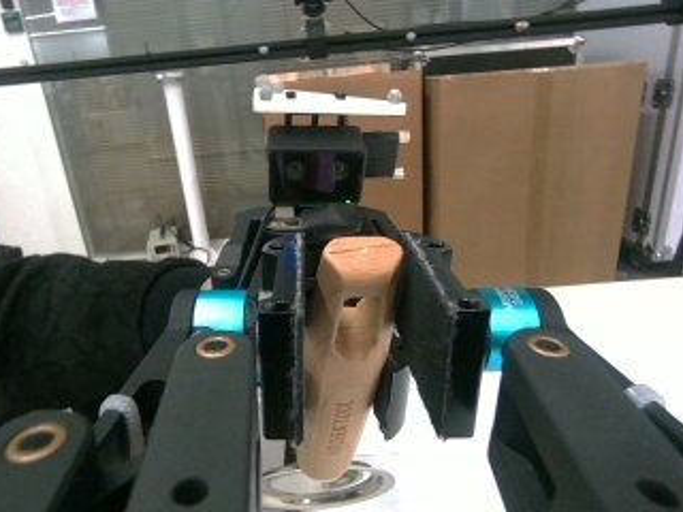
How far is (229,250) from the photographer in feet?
0.628

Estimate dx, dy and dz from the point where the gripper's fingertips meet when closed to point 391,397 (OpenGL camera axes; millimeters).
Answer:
(13, -31, -12)

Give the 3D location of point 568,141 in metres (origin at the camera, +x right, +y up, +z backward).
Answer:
(0.831, 0.420, -1.768)

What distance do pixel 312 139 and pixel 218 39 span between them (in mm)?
2393

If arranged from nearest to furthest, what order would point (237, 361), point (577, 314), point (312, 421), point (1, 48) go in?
point (237, 361)
point (312, 421)
point (577, 314)
point (1, 48)

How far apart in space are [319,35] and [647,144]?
1.578 meters

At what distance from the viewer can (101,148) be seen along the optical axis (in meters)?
2.345

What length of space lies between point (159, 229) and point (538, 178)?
6.013ft

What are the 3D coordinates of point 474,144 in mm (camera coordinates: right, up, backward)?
(489, 414, -1755)

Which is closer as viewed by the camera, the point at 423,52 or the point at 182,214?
the point at 423,52

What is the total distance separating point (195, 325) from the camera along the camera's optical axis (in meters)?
0.084

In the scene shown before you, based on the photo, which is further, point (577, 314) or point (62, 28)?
point (62, 28)

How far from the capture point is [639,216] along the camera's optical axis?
6.703 feet

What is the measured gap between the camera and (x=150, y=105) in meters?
2.294

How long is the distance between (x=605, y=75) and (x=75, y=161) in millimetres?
2437

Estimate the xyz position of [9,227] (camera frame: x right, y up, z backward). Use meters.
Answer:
(-1.847, 0.160, -2.430)

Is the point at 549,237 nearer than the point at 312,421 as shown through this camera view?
No

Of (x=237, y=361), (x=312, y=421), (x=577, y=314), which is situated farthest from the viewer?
(x=577, y=314)

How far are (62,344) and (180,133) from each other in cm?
188.7

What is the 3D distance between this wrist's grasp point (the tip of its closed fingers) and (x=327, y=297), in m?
0.009

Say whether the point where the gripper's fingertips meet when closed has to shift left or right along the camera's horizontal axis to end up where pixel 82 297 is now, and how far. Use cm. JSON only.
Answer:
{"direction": "left", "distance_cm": 18.8}

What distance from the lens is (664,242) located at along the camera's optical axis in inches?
77.21

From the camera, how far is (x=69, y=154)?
234.2cm

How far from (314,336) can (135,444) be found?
0.063m

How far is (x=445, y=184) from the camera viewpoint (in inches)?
70.98

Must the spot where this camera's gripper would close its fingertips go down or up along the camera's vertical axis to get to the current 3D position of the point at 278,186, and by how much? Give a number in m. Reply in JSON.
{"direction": "up", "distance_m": 0.038}

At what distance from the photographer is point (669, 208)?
75.17 inches
